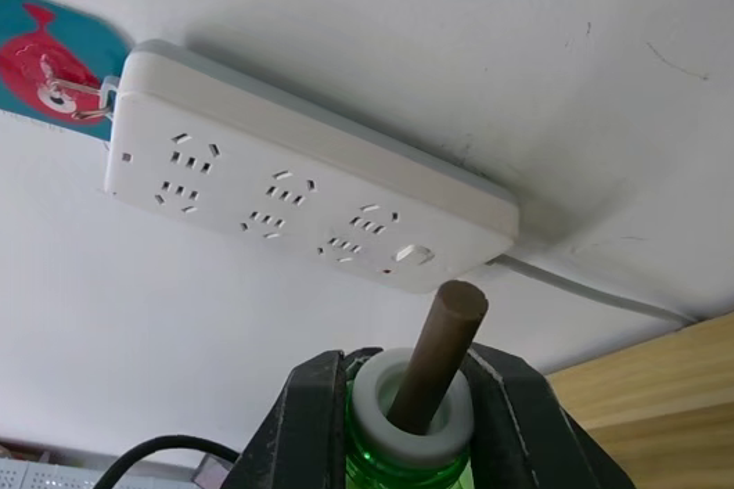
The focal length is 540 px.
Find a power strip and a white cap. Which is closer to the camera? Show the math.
Power strip: at (220, 151), depth ≈ 20.5 cm
White cap: at (432, 449), depth ≈ 8.0 cm
Comparison: 8.0 < 20.5
Closer to the camera: white cap
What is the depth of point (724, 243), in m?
0.28
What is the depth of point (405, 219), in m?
0.24
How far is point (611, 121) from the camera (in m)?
0.21
